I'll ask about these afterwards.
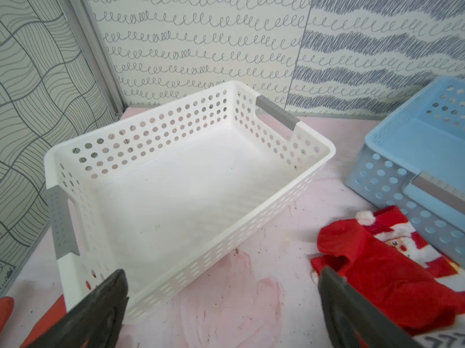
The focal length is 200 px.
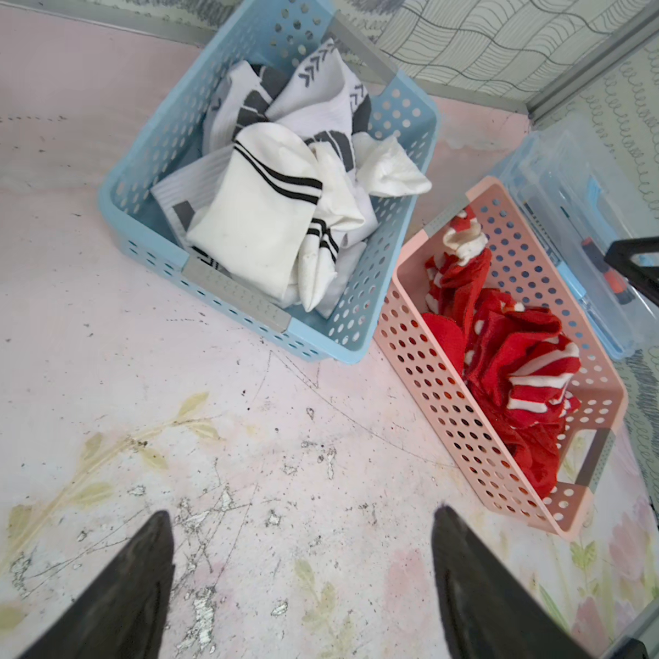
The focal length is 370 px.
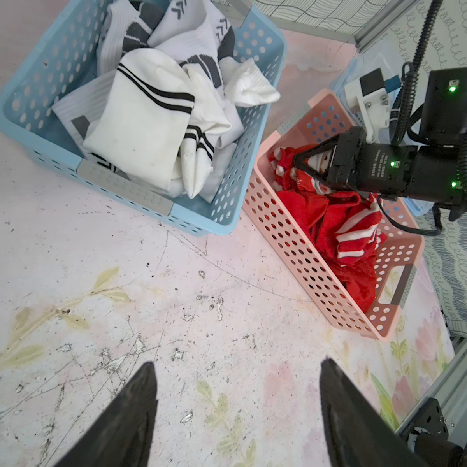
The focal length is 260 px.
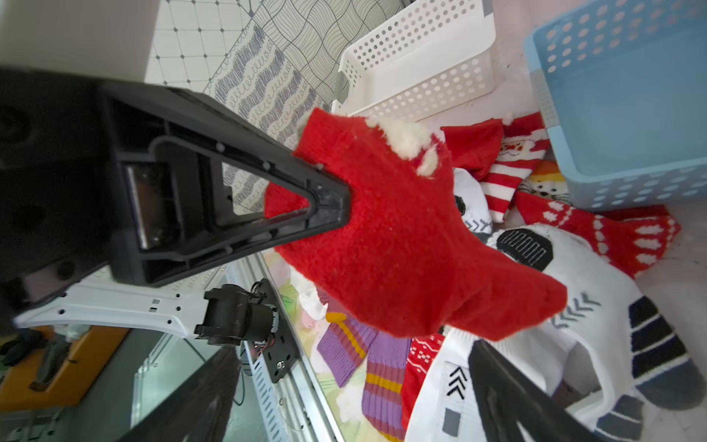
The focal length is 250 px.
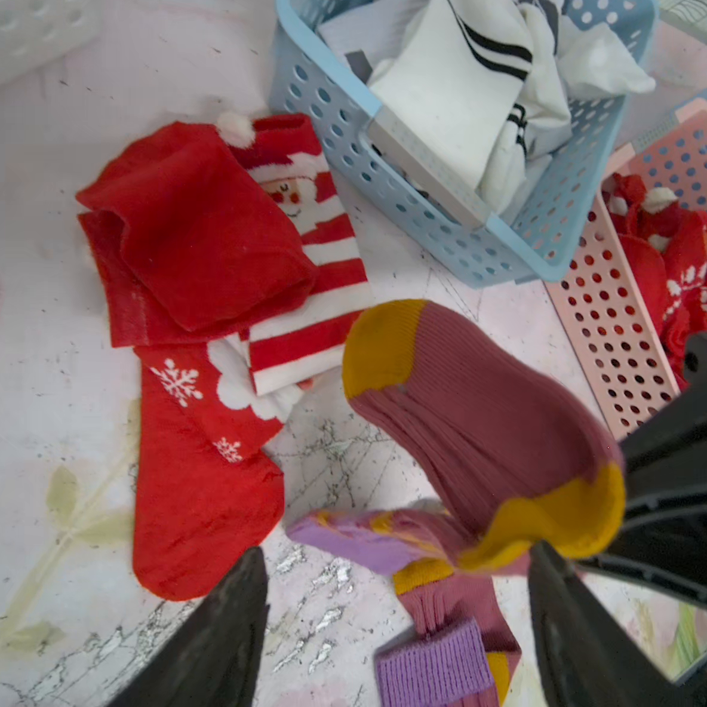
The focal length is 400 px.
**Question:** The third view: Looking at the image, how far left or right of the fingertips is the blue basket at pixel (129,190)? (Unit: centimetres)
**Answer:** The horizontal offset in the image from the tool tip to the blue basket at pixel (129,190) is 9.2 centimetres to the left.

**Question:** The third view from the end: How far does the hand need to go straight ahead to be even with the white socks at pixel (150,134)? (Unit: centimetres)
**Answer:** The approach depth from the fingertips to the white socks at pixel (150,134) is about 20.2 centimetres.

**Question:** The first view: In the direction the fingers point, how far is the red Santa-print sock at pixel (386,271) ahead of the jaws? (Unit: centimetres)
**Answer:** Along the tool axis, the red Santa-print sock at pixel (386,271) sits beyond the tool tip by 7.2 centimetres.

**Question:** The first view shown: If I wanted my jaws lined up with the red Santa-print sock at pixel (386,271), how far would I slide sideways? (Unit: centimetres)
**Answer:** Measured sideways from the fingers, the position of the red Santa-print sock at pixel (386,271) is 16.7 centimetres to the right.

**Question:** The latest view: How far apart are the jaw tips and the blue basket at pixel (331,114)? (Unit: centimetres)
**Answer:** Measured from the fingertips, the blue basket at pixel (331,114) is 21.9 centimetres away.

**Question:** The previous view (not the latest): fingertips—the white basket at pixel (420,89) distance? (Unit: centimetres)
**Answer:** Distance from the claw tips to the white basket at pixel (420,89) is estimated at 40.6 centimetres.

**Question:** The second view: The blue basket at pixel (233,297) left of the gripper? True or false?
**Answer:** True

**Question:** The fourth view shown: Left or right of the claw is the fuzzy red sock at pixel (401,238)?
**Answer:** The fuzzy red sock at pixel (401,238) lies to the gripper's right.

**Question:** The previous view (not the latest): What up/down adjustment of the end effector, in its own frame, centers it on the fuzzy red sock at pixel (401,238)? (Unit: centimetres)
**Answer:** Aligning the fingers with the fuzzy red sock at pixel (401,238), as seen in the wrist camera, takes a vertical move of 3.9 centimetres up.

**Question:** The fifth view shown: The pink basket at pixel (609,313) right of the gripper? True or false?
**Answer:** True

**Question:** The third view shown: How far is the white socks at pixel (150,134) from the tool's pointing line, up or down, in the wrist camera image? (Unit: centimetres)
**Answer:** Relative to where the jaws point in the wrist view, the white socks at pixel (150,134) are 4.9 centimetres up.

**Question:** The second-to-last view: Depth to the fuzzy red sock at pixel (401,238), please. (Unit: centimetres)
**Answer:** The fuzzy red sock at pixel (401,238) lies at roughly 9.4 centimetres from the camera.

